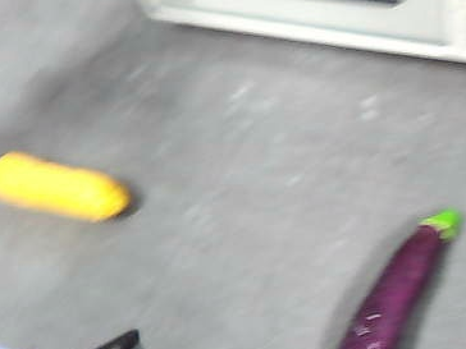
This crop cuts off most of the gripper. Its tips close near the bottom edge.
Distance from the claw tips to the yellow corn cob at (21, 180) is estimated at 44 centimetres.
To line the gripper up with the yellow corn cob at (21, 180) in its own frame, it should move 25 centimetres left and 6 centimetres down.
